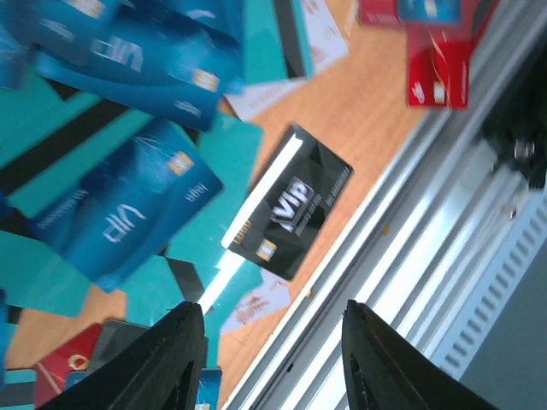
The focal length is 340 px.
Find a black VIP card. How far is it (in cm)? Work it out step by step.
Location: (274, 230)
Opposite edges: (255, 262), (322, 145)
Size in pixels = sqrt((322 - 255)^2 + (262 - 145)^2) = 135 px
True size ≈ 8.4 cm
Depth = focal length * true size / size in pixels = 340 * 8.4 / 135 = 21.2 cm
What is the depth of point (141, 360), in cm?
6.2
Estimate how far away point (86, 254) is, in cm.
17.1
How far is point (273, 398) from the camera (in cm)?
22.5
